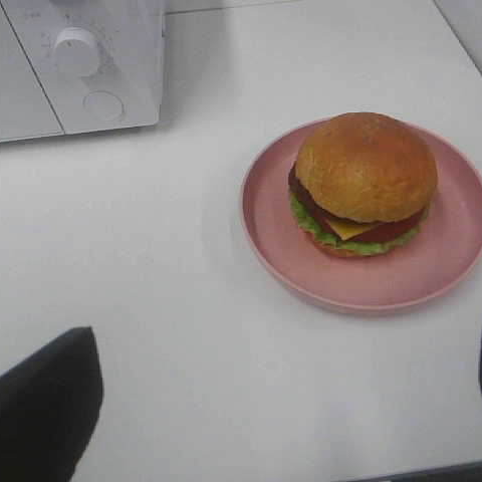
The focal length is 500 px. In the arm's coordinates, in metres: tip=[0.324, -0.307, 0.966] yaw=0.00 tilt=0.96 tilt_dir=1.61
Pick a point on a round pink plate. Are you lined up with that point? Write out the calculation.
Round pink plate: pixel (362, 301)
Going straight down, the gripper lands: below the image
Offset right in the image ≈ 0.057 m
Offset up in the image ≈ 0.125 m
Image right, in the arm's axes = (cos(yaw), sin(yaw)) = (cos(0.00), sin(0.00)) = (1.000, 0.000)
Image up, in the arm's axes = (-sin(yaw), cos(yaw)) = (0.000, 1.000)
Move = offset right · image right + offset up · image up = 0.057 · (1.000, 0.000) + 0.125 · (0.000, 1.000) = (0.057, 0.125) m
Target = tip + move = (0.324, -0.307) + (0.057, 0.125) = (0.381, -0.182) m
Distance to move = √(0.057² + 0.125²) = 0.137 m
Lined up (within 0.02 m)? 0.137 ≥ 0.02, so no
